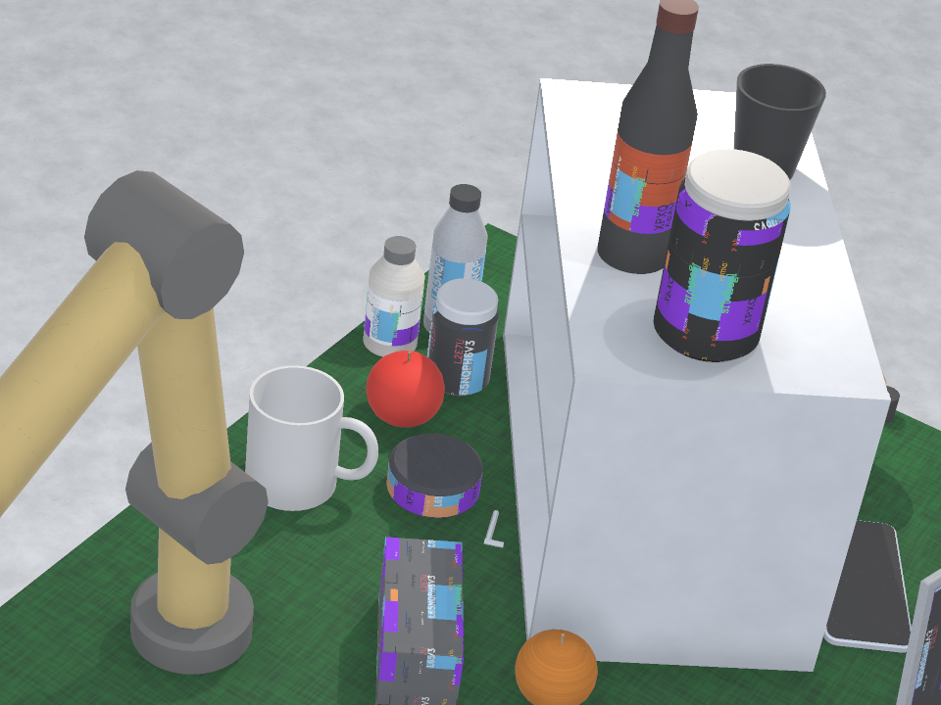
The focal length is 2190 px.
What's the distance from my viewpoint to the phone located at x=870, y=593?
1.94 m.
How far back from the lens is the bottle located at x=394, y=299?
2.10 m.
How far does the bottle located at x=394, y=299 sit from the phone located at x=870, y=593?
0.53 m.
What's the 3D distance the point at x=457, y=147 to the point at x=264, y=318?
0.68 m.
